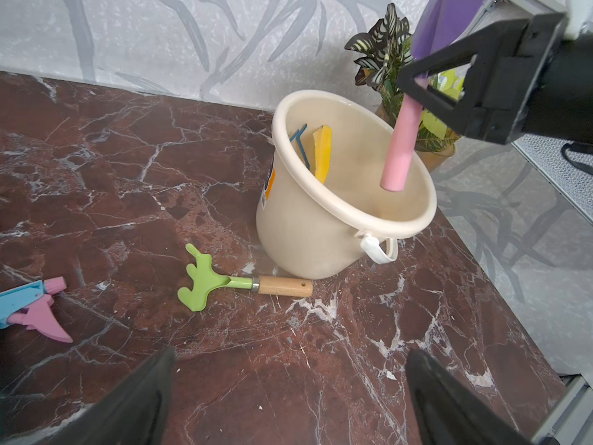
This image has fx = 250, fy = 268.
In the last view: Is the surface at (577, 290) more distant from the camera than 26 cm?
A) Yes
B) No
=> A)
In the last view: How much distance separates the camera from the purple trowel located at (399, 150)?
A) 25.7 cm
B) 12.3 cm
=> A)
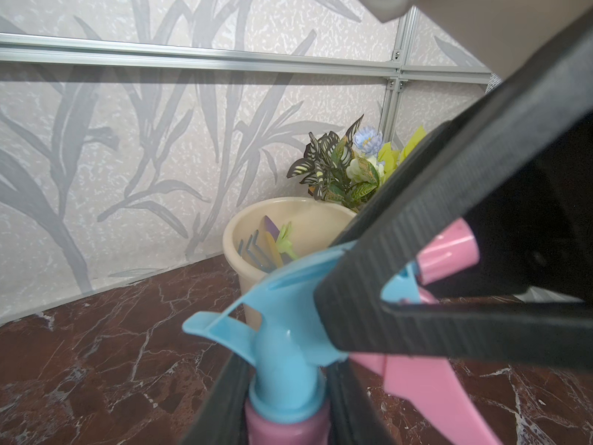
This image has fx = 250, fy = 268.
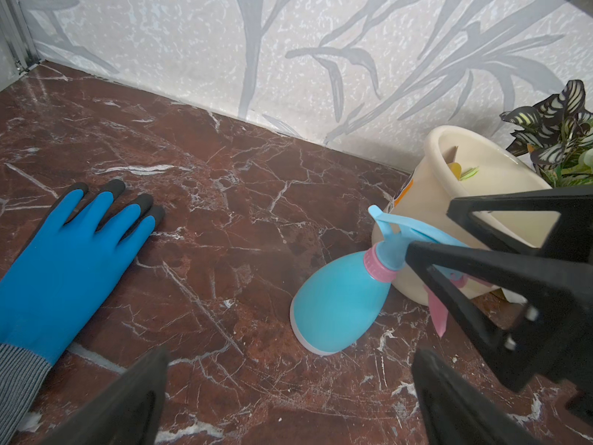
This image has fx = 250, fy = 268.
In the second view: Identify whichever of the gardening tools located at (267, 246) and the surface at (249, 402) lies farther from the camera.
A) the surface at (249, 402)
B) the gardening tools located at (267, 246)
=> B)
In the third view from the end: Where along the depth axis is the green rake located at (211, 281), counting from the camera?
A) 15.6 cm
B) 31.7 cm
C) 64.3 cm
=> B)
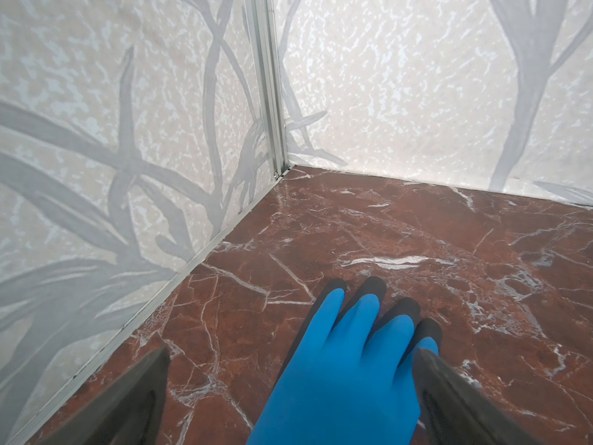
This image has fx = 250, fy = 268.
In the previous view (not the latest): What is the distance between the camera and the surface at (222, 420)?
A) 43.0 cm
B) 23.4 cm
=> B)
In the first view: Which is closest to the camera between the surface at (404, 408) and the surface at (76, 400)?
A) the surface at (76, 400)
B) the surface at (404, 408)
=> A)
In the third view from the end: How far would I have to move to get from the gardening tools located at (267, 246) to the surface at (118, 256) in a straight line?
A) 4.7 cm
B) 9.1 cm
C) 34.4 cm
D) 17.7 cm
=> C)
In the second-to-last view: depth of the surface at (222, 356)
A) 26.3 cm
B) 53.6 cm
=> A)
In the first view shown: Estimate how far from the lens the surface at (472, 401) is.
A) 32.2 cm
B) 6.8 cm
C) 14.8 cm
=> B)
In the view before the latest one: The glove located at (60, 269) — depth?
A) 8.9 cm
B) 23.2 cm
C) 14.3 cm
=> B)
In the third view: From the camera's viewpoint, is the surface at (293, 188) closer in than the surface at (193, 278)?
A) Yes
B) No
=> B)
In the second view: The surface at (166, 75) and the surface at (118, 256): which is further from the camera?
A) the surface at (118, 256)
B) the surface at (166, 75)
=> A)
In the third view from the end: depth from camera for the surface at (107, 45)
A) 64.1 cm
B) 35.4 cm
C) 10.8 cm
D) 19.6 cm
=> B)
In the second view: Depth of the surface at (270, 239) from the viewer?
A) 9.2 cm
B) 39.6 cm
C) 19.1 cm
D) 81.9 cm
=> B)
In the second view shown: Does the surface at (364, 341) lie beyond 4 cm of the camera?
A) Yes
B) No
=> A)
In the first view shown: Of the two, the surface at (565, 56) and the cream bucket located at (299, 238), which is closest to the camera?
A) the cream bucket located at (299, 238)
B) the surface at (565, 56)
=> B)
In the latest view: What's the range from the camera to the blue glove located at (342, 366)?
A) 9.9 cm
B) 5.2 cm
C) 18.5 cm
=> C)
